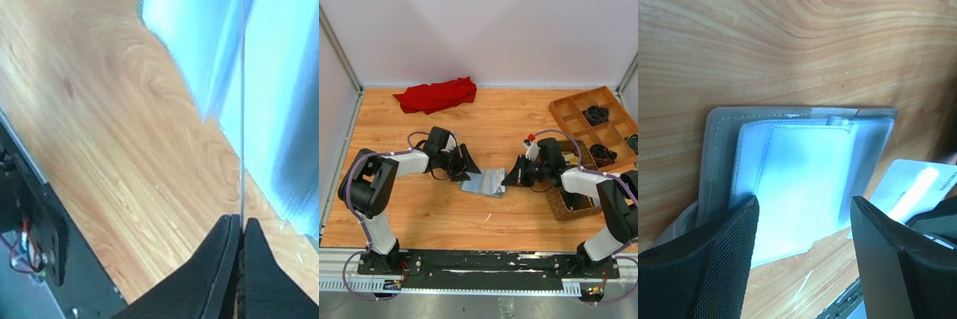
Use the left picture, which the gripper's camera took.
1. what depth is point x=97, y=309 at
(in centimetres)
Close to 45 centimetres.
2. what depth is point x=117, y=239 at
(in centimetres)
Close to 39 centimetres.
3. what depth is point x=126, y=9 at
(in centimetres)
Close to 30 centimetres.
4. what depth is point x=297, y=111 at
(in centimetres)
Close to 18 centimetres.
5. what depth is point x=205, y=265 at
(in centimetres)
Close to 10 centimetres.
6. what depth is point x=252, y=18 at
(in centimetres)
Close to 19 centimetres.
